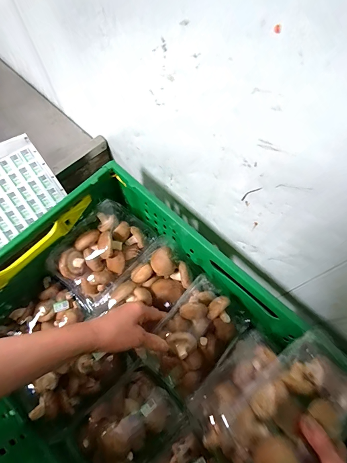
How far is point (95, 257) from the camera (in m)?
0.493
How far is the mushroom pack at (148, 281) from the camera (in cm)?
47.3
